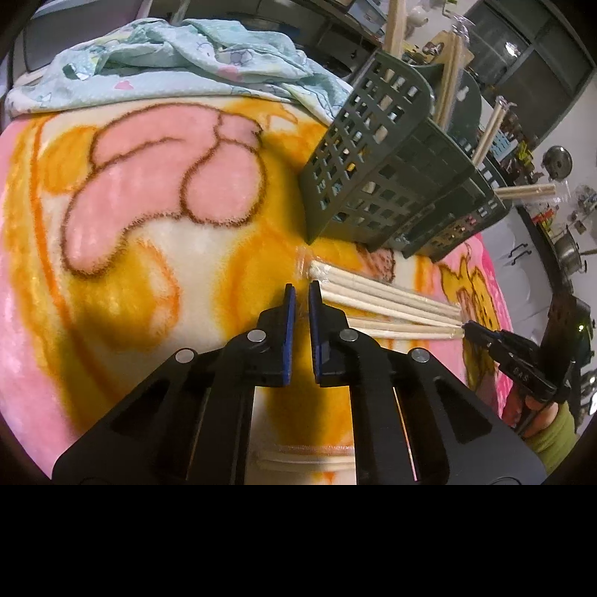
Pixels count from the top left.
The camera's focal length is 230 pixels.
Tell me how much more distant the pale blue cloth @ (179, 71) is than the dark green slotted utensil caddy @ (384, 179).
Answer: 6.7 cm.
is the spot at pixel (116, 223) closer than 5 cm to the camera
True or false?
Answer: False.
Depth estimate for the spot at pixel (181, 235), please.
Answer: 11.3 cm.
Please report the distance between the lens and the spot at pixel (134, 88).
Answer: 14.4 cm.
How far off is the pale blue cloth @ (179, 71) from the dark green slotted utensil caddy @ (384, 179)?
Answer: 24.8 cm.
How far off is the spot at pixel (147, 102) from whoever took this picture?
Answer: 14.8 cm.
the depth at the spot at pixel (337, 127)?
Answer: 14.5 cm.
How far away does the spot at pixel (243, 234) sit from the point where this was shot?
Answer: 13.3 cm.
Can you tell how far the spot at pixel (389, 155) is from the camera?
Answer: 10.1 cm.
